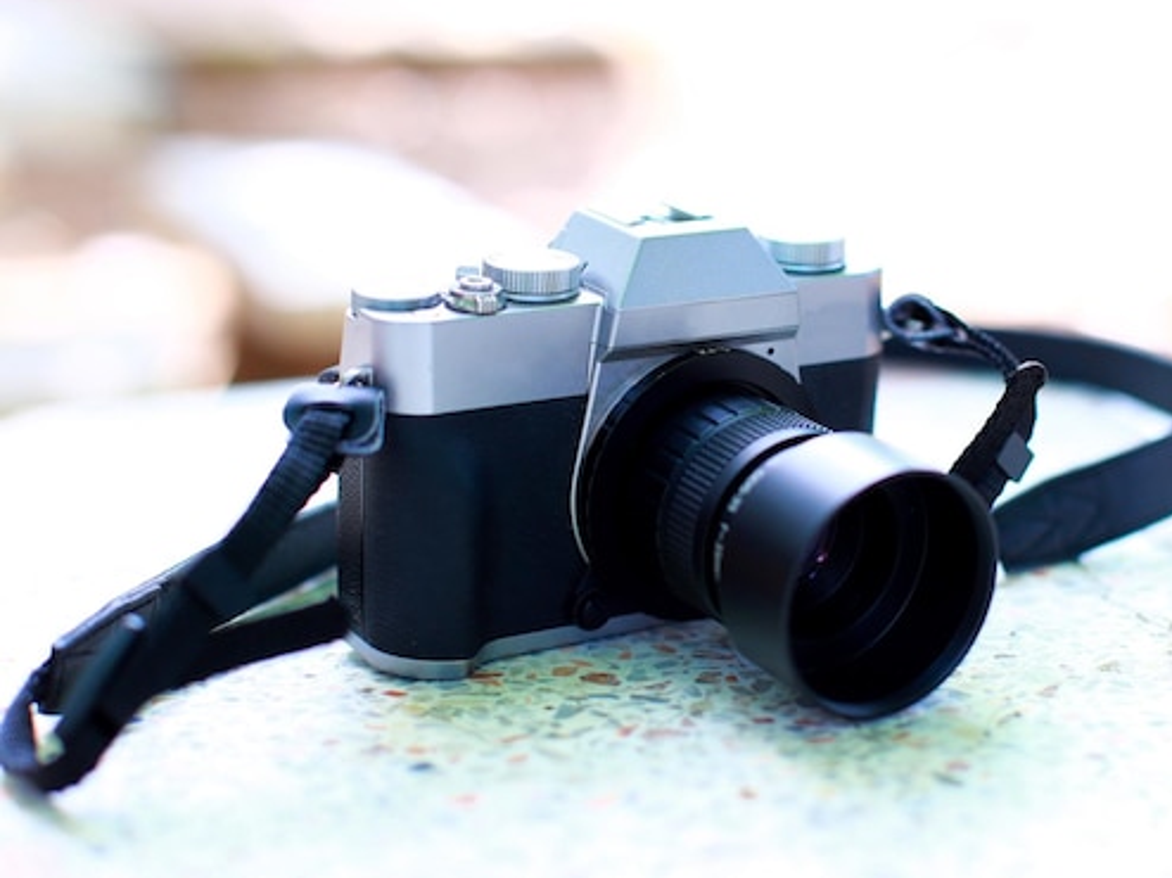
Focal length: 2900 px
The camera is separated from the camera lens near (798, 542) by 473 mm.
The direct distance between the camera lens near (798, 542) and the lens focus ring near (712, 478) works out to 33 mm.
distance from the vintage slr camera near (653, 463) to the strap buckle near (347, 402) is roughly 59 mm
